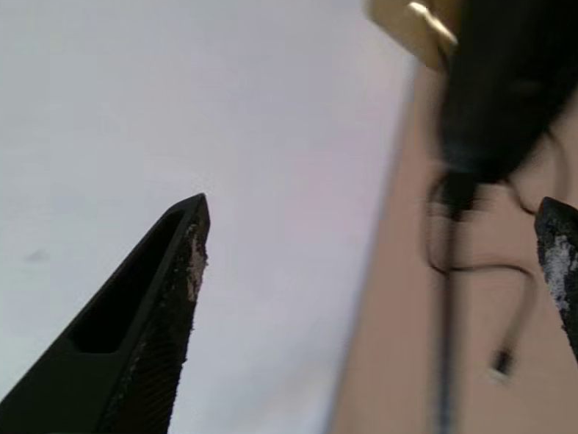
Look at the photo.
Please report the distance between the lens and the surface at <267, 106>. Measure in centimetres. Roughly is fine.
The camera is 50 centimeters from the surface at <267, 106>.
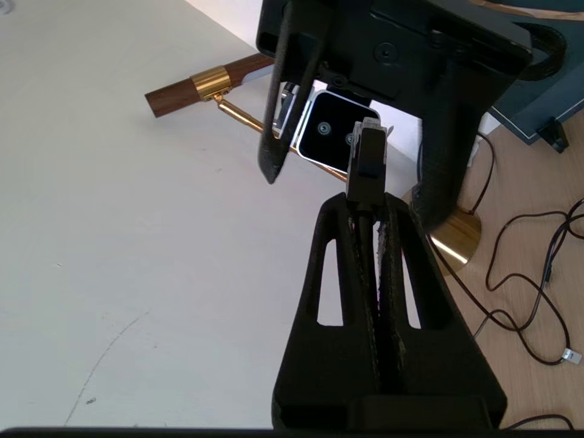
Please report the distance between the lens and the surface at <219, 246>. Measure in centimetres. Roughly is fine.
The camera is 53 centimeters from the surface at <219, 246>.
